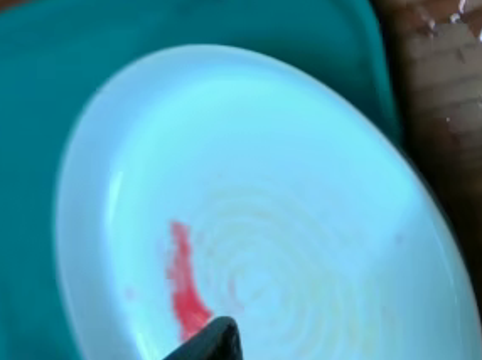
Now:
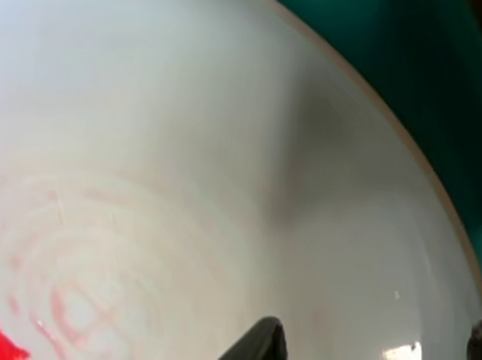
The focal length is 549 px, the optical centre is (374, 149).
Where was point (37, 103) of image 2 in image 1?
[190, 123]
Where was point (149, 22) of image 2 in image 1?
[257, 100]
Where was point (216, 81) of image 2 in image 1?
[281, 140]
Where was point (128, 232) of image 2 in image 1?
[213, 204]
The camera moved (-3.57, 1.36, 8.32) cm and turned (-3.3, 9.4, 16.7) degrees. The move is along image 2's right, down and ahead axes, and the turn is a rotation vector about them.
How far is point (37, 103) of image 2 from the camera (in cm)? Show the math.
Same point in image 1: (190, 123)
Lens distortion: small
Without the rotation = (190, 123) rotated by (3.3, -9.4, -16.7) degrees = (79, 160)
Disparity in y = 160 - 103 = 57 px
Pixels from centre = 160 - 149 = 11 px
Depth = (focal length × move down - pixels from centre × move ahead) / disparity = (549 × 1.36 - 11 × 8.32) / 57 = (746.64 - 91.52) / 57 = 655.12 / 57 = 11.5 cm
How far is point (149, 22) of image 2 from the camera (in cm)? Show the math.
Same point in image 1: (257, 100)
Lens distortion: small
Without the rotation = (257, 100) rotated by (3.3, -9.4, -16.7) degrees = (144, 116)
Disparity in y = 116 - 22 = 94 px
Pixels from centre = 116 - 149 = -33 px
Depth = (focal length × move down - pixels from centre × move ahead) / disparity = (549 × 1.36 - (-33) × 8.32) / 94 = (746.64 - (-274.56)) / 94 = 1021.2 / 94 = 10.9 cm
